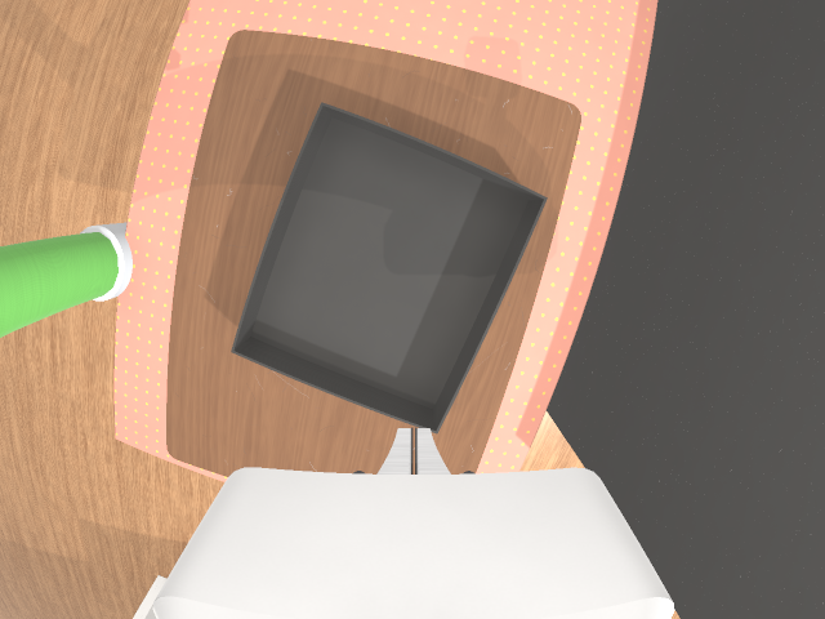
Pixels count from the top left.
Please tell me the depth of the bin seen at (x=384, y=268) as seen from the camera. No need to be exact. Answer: ~43 cm.
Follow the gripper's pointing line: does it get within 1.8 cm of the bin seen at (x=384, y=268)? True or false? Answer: False.
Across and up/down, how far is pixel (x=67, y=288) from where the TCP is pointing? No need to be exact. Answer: 33 cm left; 4 cm up.
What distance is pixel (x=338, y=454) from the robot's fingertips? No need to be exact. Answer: ~33 cm.
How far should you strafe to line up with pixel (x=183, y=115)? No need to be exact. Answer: 25 cm left.
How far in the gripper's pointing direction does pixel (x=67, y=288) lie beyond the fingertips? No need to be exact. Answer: ~15 cm.
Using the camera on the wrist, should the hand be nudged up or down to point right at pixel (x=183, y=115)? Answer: Up.
